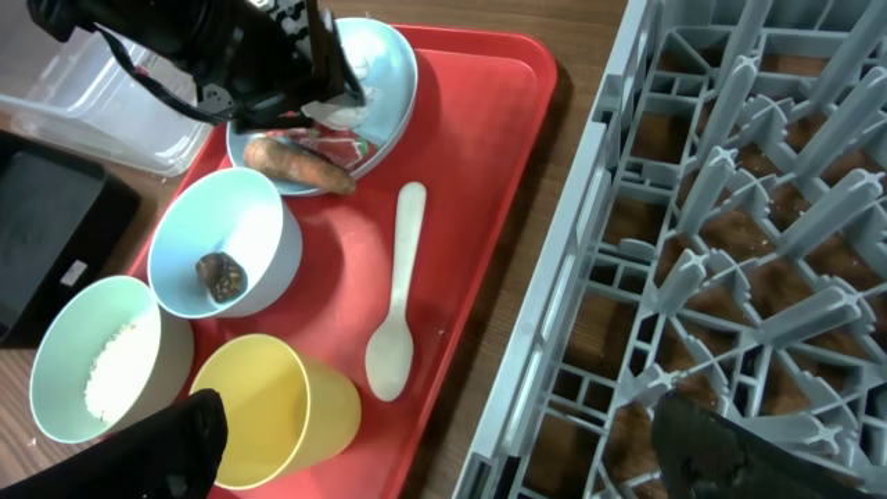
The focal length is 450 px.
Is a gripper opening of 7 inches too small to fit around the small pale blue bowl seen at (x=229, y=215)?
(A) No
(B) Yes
(A) No

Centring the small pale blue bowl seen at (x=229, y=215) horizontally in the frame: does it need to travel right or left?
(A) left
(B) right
(B) right

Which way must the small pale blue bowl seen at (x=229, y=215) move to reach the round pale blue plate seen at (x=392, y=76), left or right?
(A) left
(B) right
(B) right

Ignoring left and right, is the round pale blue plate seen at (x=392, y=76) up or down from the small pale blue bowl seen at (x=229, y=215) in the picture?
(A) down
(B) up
(B) up

